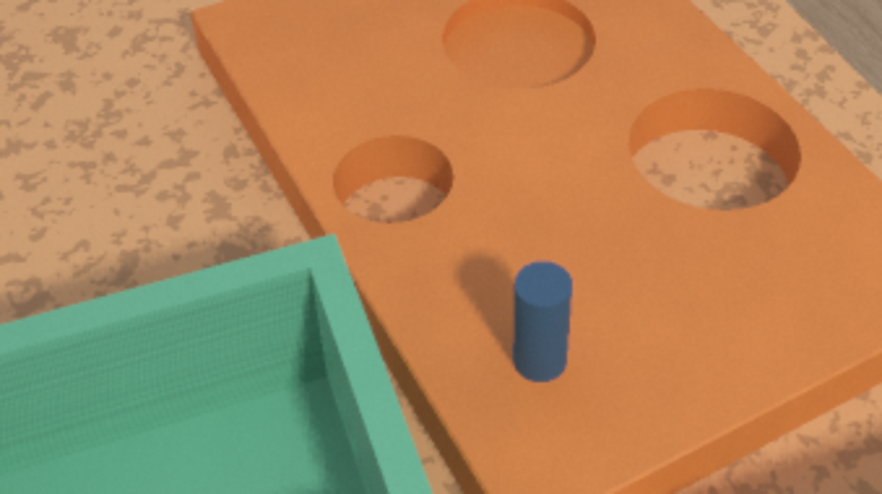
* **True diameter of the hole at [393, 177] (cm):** 2.5
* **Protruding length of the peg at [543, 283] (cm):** 2.2
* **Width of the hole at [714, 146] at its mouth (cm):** 3.6
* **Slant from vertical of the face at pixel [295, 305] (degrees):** 0
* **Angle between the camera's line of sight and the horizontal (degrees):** 50
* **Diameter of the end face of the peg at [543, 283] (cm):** 1.0
